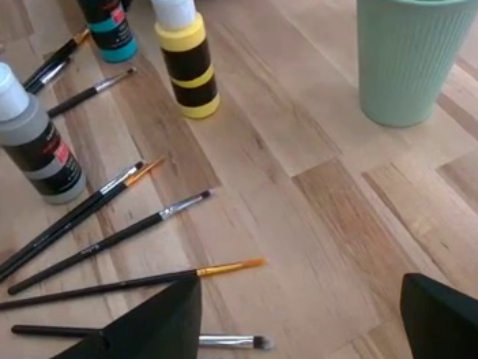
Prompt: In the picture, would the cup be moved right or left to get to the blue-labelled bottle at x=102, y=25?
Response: left

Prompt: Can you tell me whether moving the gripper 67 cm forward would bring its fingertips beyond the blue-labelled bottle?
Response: yes

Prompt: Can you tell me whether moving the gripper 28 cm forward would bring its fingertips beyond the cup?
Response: yes

